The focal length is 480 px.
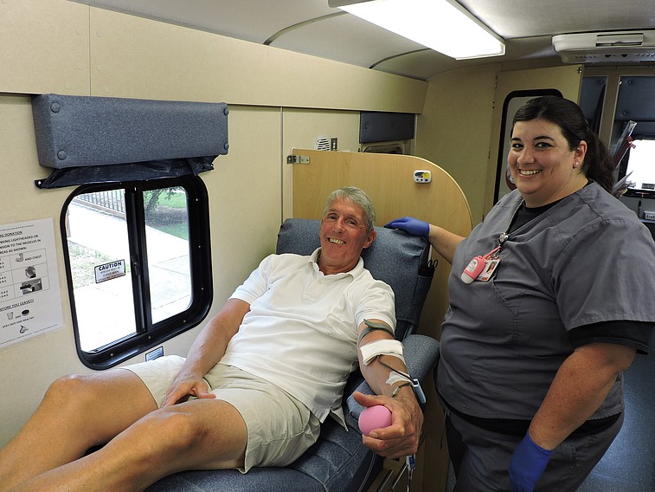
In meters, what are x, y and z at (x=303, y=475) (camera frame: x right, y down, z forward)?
(-0.08, 0.80, 1.68)

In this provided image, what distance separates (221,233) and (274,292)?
0.51m

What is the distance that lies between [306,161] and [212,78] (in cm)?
85

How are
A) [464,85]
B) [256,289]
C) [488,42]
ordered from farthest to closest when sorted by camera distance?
[464,85], [488,42], [256,289]

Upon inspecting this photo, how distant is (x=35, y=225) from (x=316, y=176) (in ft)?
5.12

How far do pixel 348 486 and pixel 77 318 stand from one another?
122cm

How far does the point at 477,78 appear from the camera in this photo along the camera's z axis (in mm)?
4460

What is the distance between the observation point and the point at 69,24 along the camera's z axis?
1.60 m

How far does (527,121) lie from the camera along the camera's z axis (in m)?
1.71

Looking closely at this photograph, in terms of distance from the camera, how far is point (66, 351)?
73.8 inches

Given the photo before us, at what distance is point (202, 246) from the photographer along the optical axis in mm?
2476

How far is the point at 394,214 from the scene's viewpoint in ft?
8.73

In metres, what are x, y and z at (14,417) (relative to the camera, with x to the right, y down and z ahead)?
(-1.11, 0.61, 1.73)

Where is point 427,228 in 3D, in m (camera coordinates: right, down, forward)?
(0.49, -0.09, 2.38)

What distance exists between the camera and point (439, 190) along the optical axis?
8.18ft

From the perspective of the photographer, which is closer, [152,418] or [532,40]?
[152,418]

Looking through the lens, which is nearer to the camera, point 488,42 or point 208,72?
point 208,72

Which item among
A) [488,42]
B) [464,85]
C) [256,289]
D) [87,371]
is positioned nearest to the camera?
[87,371]

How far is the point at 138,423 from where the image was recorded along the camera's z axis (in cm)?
145

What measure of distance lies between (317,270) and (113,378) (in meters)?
0.97

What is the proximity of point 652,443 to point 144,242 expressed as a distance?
3260mm

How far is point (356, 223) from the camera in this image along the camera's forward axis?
7.67 feet

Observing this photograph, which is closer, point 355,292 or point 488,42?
point 355,292
